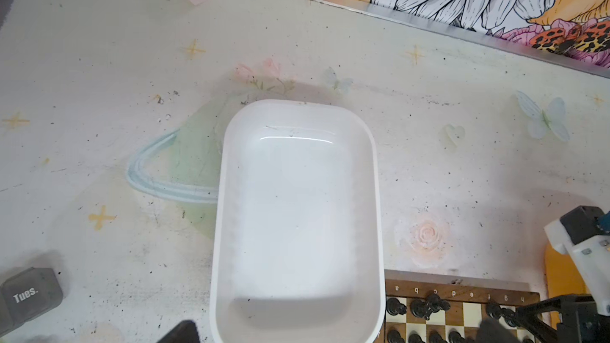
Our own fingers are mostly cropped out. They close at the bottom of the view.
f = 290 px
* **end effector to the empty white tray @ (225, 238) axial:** 0.17 m
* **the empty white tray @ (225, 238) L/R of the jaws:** left
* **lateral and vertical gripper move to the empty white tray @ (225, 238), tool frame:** 0.11 m left, 0.10 m down
